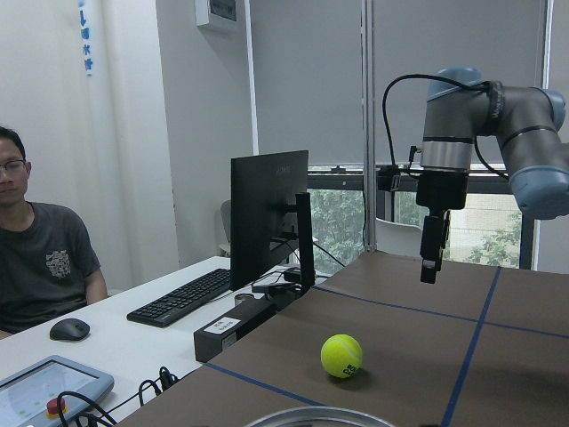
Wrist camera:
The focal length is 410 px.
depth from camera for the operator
4.7 feet
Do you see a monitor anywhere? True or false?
True
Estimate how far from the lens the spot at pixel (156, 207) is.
7.9 feet
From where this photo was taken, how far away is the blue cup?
Blue cup not found
